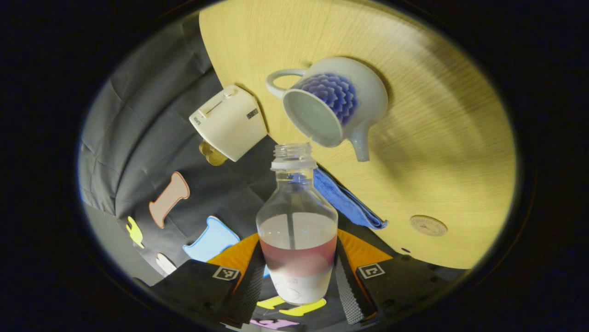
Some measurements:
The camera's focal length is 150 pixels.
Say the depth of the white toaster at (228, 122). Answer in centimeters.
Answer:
31 cm
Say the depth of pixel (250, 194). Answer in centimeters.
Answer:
50 cm
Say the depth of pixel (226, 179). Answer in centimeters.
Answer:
50 cm
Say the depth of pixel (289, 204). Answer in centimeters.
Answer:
9 cm
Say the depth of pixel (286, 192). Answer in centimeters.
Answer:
10 cm
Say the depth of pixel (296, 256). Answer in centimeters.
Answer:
8 cm
